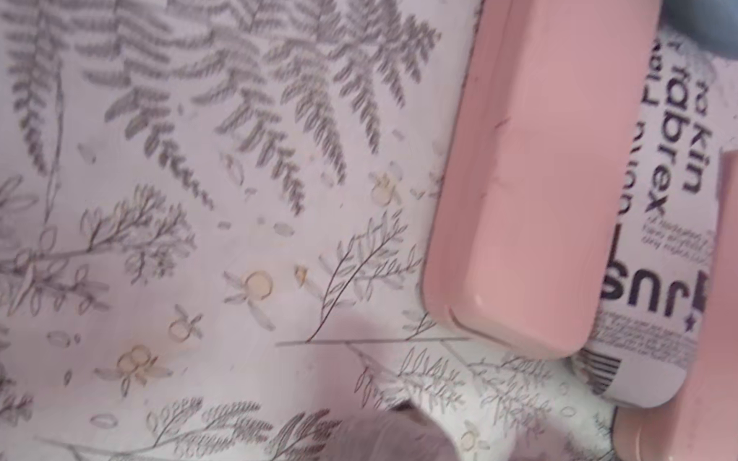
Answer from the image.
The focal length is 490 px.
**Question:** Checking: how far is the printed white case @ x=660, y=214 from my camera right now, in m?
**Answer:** 0.214 m

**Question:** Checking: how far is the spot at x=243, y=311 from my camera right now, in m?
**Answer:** 0.148 m

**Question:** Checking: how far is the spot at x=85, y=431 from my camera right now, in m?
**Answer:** 0.122 m

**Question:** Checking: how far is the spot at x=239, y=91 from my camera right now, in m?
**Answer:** 0.156 m

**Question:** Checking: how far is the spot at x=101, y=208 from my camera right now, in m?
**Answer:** 0.132 m

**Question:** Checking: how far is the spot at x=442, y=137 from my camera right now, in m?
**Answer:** 0.197 m

